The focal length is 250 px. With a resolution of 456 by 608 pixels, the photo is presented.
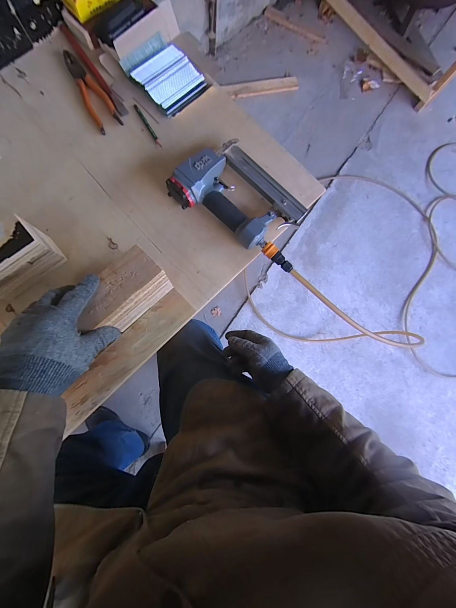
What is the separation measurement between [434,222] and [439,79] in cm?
62.2

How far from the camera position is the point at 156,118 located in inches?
19.81

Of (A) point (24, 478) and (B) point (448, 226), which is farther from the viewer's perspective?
(B) point (448, 226)

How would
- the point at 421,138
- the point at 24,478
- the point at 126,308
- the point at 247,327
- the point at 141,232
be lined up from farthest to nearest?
1. the point at 421,138
2. the point at 247,327
3. the point at 141,232
4. the point at 126,308
5. the point at 24,478

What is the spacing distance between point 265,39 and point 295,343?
4.923ft

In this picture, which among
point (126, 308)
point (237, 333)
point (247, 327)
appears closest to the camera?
point (126, 308)

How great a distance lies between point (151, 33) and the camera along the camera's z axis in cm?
51.1

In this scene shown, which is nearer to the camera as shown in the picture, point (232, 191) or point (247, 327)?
point (232, 191)

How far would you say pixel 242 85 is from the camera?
1200 mm

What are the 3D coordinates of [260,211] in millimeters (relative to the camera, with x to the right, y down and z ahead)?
(65, -185, 497)

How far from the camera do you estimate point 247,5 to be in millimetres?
1164

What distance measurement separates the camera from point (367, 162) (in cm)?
117.2

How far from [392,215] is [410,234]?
117 mm

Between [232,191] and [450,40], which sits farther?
[450,40]

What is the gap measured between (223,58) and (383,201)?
3.406ft

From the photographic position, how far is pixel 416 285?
1.12 metres

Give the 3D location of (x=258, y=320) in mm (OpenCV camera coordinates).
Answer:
(135, 72, 1074)

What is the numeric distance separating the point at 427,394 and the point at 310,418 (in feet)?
3.21

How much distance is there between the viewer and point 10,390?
0.795ft

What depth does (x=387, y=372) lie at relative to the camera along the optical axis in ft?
3.49

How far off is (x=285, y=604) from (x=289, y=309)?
95.7 centimetres

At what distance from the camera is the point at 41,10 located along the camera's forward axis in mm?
477

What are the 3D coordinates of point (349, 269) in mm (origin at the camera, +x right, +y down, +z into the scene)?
(549, -155, 1117)
